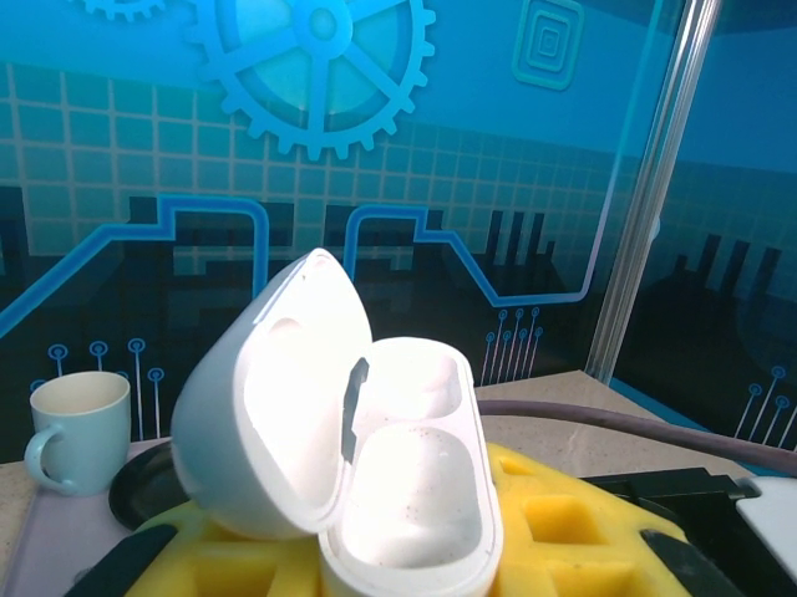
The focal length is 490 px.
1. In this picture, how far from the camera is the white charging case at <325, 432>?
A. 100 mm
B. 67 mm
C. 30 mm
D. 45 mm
B. 67 mm
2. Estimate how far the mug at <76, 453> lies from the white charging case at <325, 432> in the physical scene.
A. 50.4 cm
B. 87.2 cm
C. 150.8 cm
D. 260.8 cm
A. 50.4 cm
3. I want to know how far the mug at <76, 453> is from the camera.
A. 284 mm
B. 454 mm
B. 454 mm
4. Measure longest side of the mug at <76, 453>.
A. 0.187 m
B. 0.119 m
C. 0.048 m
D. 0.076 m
B. 0.119 m
